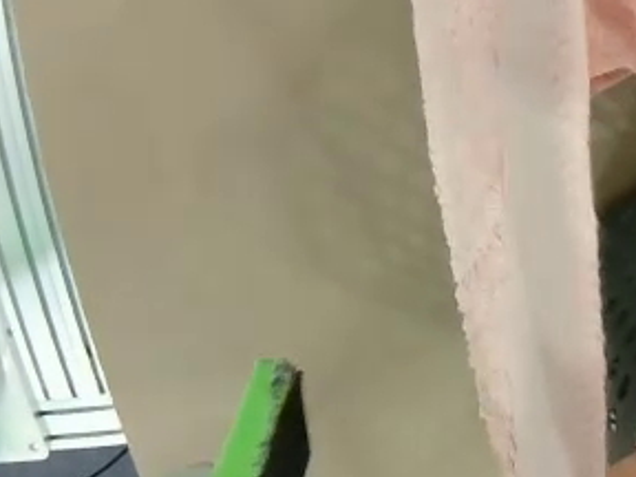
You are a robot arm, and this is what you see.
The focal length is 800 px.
<question>For this image, determine the depth of pixel [617, 111].
[A] 29.5 centimeters
[B] 90.1 centimeters
[C] 157.5 centimeters
[D] 51.5 centimeters</question>
<answer>[D]</answer>
<question>For this image, determine the depth of pixel [91, 140].
[A] 206.2 centimeters
[B] 52.0 centimeters
[C] 103.5 centimeters</question>
<answer>[B]</answer>
<question>For this image, determine the depth of pixel [398, 385].
[A] 59.5 centimeters
[B] 102.2 centimeters</question>
<answer>[A]</answer>
<question>For this image, determine the depth of pixel [135, 226].
[A] 111.6 centimeters
[B] 54.4 centimeters</question>
<answer>[B]</answer>
<question>For this image, determine the depth of pixel [418, 138].
[A] 164.1 centimeters
[B] 112.0 centimeters
[C] 52.1 centimeters
[D] 76.4 centimeters</question>
<answer>[C]</answer>
<question>For this image, determine the depth of pixel [259, 310].
[A] 56.9 centimeters
[B] 246.9 centimeters
[C] 118.5 centimeters
[D] 27.3 centimeters</question>
<answer>[A]</answer>
<question>Give the 3D distance separating pixel [330, 391] and pixel [135, 226].
[A] 11.3 centimeters
[B] 18.9 centimeters</question>
<answer>[B]</answer>
<question>Depth reading at pixel [330, 391]?
[A] 254.1 centimeters
[B] 59.7 centimeters
[C] 123.1 centimeters
[D] 524.4 centimeters</question>
<answer>[B]</answer>
